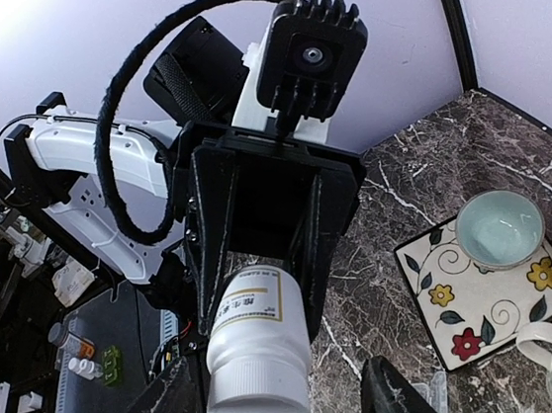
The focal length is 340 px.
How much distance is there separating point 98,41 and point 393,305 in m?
0.643

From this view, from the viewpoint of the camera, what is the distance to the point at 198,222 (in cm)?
13.8

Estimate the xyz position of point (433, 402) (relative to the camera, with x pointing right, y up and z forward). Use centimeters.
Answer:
(18.5, -23.2, 32.4)

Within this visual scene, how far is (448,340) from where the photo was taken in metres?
0.360

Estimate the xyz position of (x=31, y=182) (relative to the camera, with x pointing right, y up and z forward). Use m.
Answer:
(-0.291, 0.028, 0.330)

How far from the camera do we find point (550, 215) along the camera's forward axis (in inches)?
15.29

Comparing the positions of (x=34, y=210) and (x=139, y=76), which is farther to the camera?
(x=34, y=210)

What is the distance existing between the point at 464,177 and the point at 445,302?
0.238 m

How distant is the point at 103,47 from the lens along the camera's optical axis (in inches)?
19.77

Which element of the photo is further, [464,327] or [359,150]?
[359,150]

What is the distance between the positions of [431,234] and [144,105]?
543mm

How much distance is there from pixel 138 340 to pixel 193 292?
0.592ft

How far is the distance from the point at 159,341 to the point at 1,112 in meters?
0.561

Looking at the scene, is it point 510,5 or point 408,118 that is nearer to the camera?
point 510,5

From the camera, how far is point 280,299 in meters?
0.107

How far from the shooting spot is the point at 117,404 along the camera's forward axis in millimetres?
532

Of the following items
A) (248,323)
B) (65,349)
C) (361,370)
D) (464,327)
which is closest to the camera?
(248,323)

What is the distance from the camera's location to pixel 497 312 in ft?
1.144

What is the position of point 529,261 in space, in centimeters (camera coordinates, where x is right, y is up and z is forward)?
(34.0, -7.5, 36.3)

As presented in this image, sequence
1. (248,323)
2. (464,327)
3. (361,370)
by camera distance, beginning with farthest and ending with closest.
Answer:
(361,370)
(464,327)
(248,323)

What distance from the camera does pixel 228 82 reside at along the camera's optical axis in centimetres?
21.9

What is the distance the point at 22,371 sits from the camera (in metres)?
1.886

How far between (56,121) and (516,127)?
2.392 feet
